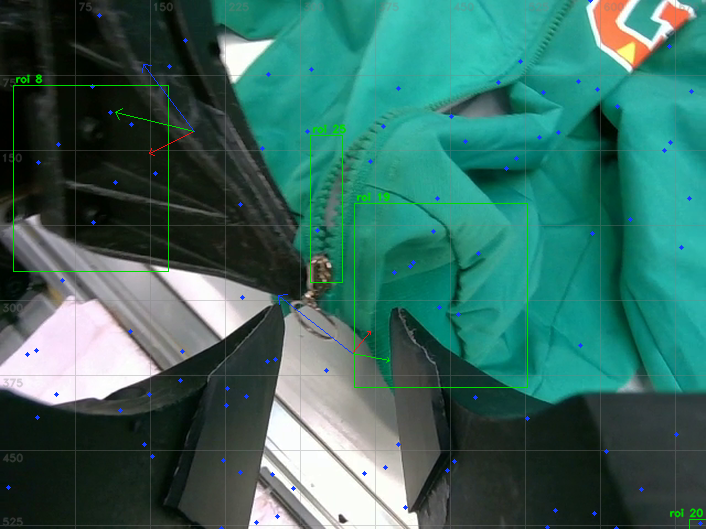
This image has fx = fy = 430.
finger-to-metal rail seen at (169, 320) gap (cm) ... 18.4
